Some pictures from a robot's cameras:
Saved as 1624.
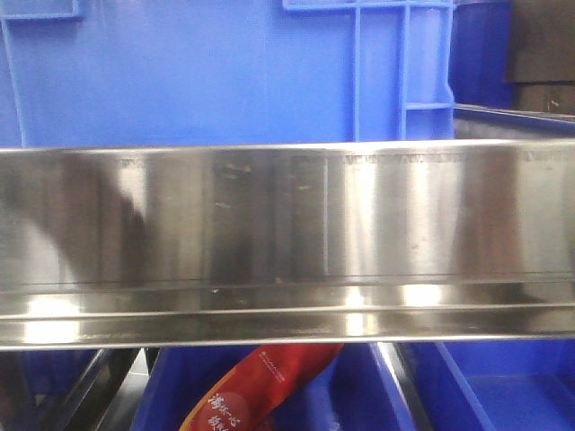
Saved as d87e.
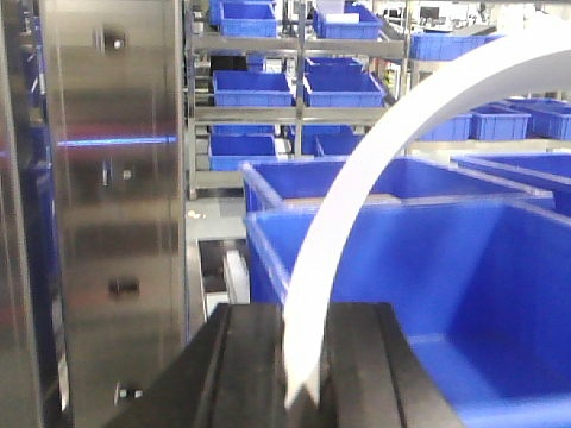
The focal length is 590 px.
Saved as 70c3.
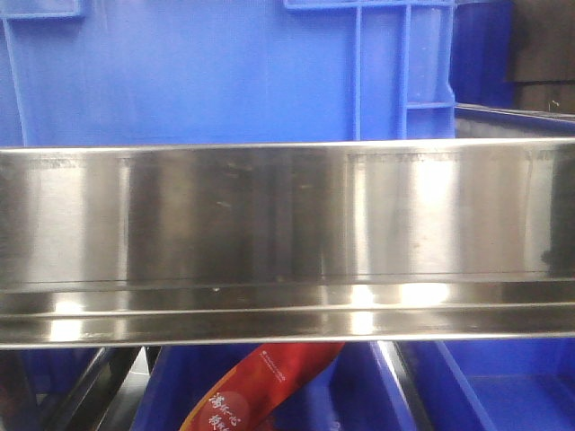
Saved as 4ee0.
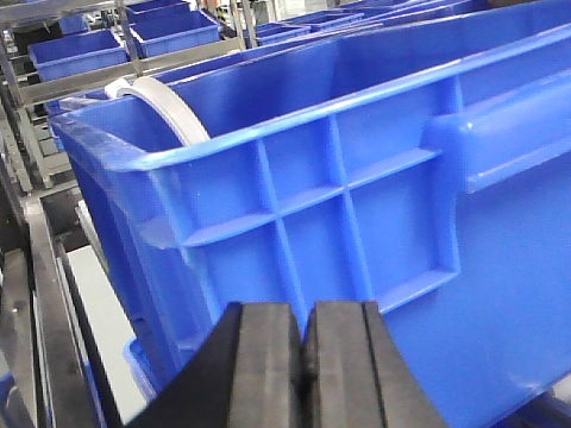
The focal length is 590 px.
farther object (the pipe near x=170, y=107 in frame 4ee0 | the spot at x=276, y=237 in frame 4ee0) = The pipe near x=170, y=107 in frame 4ee0.
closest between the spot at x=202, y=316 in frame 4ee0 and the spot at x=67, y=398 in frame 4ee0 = The spot at x=202, y=316 in frame 4ee0.
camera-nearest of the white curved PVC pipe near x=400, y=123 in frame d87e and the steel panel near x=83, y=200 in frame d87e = The white curved PVC pipe.
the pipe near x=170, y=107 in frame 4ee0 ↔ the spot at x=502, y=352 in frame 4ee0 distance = 33 centimetres.
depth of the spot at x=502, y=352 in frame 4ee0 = 27 centimetres.
